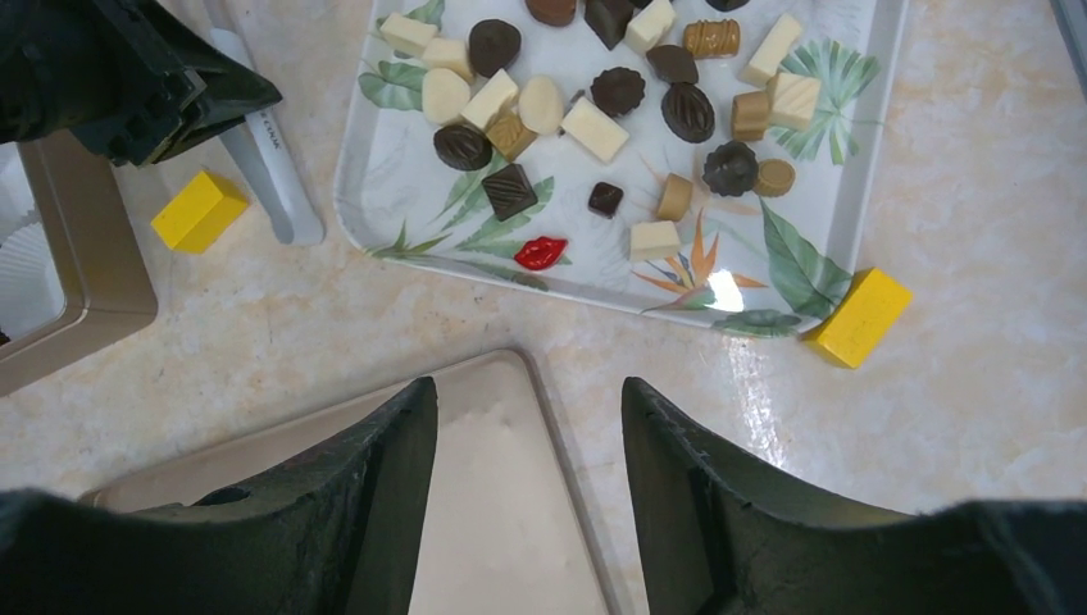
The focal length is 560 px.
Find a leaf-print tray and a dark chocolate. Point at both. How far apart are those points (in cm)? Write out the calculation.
Leaf-print tray: pixel (756, 276), depth ≈ 31.9 cm
Dark chocolate: pixel (508, 186), depth ≈ 32.5 cm
Difference in the image plane ≈ 15.3 cm
Depth difference = 32.5 − 31.9 = 0.6 cm
Straight-line distance = √(difference in the image plane² + depth difference²) = √(15.3² + 0.6²) = 15.3 cm
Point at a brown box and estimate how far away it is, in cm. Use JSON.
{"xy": [110, 306], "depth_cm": 34.2}
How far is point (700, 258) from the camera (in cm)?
32.4
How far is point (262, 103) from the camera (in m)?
0.337
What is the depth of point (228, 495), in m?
0.073
